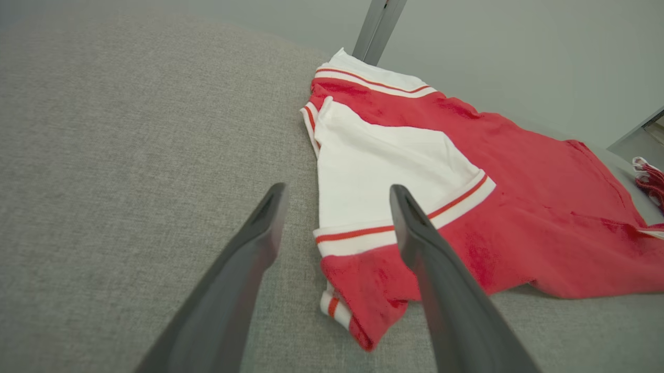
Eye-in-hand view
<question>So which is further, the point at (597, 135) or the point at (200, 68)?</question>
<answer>the point at (597, 135)</answer>
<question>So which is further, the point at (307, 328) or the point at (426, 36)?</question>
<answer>the point at (426, 36)</answer>
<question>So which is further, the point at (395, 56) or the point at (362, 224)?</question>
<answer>the point at (395, 56)</answer>
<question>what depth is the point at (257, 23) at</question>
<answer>roughly 581 mm</answer>
